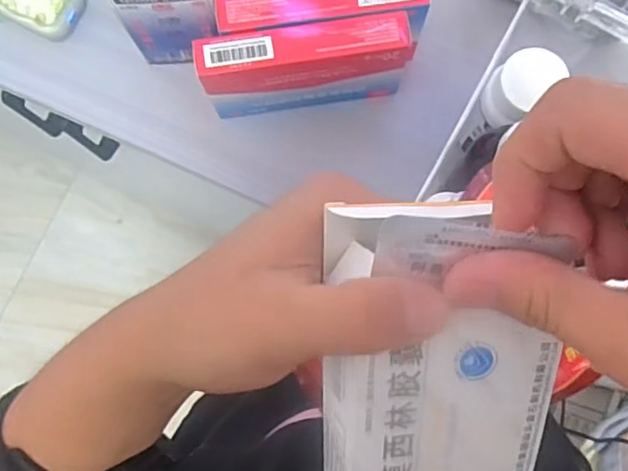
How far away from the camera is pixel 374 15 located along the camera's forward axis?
0.386 meters

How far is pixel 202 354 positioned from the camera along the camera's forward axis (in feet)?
0.597

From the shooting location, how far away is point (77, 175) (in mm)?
1360

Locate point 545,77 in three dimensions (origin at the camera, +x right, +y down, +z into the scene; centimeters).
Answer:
(14.0, -9.5, 34.7)

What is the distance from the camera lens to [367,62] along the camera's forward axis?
1.304 ft

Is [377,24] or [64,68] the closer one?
[377,24]

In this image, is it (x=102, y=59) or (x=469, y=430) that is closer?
(x=469, y=430)

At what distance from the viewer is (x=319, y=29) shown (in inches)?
15.21

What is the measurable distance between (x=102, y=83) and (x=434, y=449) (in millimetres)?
402

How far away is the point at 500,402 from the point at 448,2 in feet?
1.266

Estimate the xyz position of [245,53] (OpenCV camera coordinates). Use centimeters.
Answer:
(-4.3, -11.7, 38.5)

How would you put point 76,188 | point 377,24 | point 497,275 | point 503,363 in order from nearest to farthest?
point 497,275, point 503,363, point 377,24, point 76,188

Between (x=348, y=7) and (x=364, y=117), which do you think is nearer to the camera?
(x=348, y=7)

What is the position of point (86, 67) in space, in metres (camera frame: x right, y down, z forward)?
(-0.179, -0.132, 0.481)

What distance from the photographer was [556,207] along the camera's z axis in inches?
6.65

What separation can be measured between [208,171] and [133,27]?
0.112 m

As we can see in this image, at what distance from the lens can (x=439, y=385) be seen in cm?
18.7

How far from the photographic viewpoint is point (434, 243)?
0.558 feet

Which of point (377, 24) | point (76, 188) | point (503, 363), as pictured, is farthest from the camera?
point (76, 188)

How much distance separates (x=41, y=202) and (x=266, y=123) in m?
1.061

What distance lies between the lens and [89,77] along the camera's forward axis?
1.577 feet

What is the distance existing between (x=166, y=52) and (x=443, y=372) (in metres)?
0.353

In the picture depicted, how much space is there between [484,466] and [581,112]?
0.420ft
